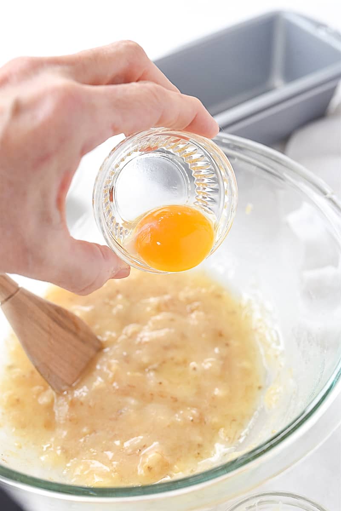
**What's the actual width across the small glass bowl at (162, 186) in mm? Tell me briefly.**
Something like 65 millimeters.

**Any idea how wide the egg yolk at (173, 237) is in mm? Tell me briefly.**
Probably around 36 millimeters.

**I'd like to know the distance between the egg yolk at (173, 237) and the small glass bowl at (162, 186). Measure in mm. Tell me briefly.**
28 millimeters or so.

